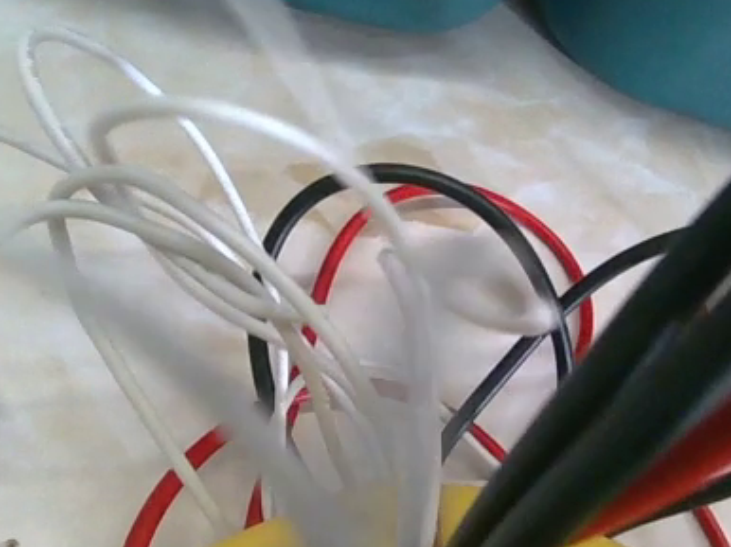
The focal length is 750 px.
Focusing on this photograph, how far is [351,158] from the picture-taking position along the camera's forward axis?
0.566 ft

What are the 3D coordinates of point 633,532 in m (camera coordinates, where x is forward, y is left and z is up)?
(0.152, -0.056, -0.054)

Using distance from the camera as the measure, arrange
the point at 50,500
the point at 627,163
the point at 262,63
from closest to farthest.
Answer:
1. the point at 50,500
2. the point at 262,63
3. the point at 627,163

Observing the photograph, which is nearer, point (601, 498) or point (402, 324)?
point (601, 498)

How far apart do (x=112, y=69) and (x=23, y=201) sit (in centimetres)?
3.9

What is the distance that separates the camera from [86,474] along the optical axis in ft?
0.40

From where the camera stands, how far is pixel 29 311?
0.13 metres

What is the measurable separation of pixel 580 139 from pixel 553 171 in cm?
1.9

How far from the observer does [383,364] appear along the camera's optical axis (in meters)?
0.15

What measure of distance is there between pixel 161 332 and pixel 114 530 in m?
0.04

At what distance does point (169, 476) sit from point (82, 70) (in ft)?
0.29

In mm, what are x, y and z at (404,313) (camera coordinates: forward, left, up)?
(153, -8, -8)

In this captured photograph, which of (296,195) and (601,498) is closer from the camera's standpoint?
(601,498)

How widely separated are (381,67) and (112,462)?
12.0 centimetres

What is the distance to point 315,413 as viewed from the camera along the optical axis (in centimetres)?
12.5

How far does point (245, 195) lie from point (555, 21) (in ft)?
0.39

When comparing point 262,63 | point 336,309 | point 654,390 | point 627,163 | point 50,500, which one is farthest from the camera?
point 627,163

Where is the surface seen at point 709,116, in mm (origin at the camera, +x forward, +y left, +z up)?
(225, -108, 49)

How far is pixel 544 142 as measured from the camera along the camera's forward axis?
20.5cm

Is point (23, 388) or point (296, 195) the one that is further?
point (296, 195)

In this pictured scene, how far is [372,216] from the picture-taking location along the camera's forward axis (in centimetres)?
16.1

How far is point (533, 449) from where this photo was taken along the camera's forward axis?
0.151 feet

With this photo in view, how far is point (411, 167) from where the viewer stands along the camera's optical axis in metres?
0.17
